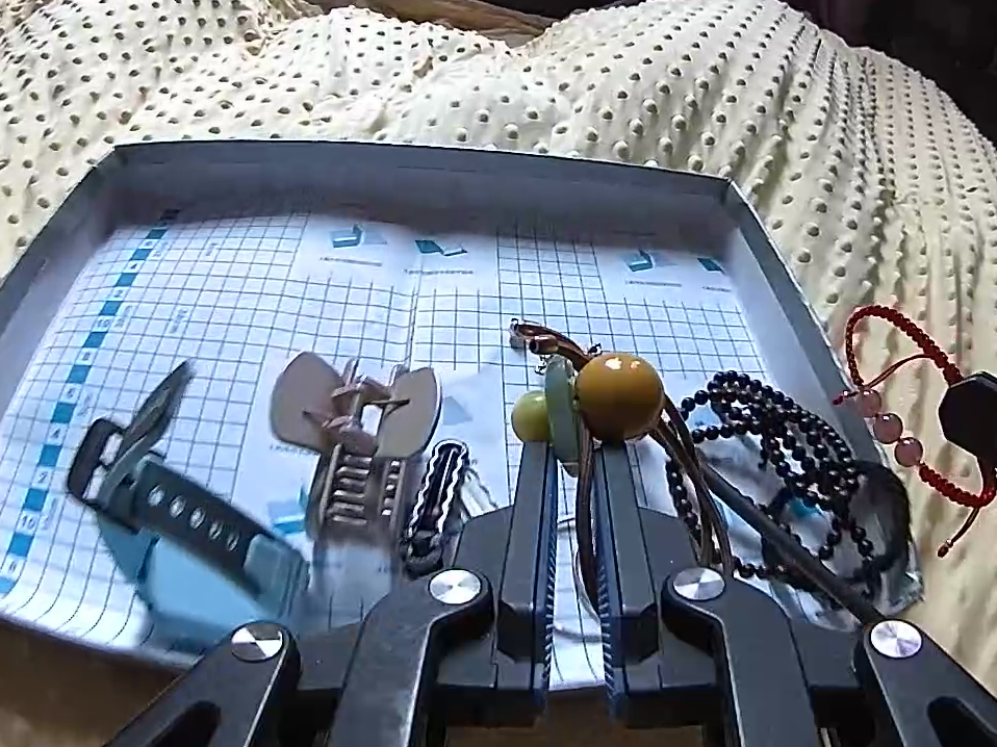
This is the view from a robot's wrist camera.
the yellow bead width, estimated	1.6 cm
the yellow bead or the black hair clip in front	The yellow bead
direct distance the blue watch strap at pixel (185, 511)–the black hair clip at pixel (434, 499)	8.8 cm
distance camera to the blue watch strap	12.9 cm
